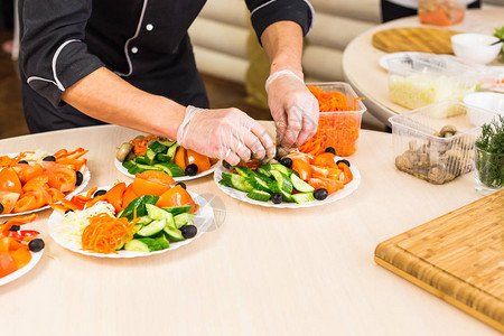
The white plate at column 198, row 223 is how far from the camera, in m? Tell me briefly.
1.24 m from the camera.
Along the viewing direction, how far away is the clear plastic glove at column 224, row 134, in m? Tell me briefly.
Looks like 1.30 m.
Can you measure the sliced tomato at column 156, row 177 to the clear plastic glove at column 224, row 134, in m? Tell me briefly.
Best guess: 0.11 m.
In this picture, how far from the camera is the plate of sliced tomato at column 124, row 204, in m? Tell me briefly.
Estimated at 1.25 m.
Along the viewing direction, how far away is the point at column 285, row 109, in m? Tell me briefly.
About 1.43 m.
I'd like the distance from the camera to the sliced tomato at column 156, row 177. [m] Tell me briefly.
1.30 m from the camera.
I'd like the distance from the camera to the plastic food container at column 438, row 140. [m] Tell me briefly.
1.33 m, roughly.
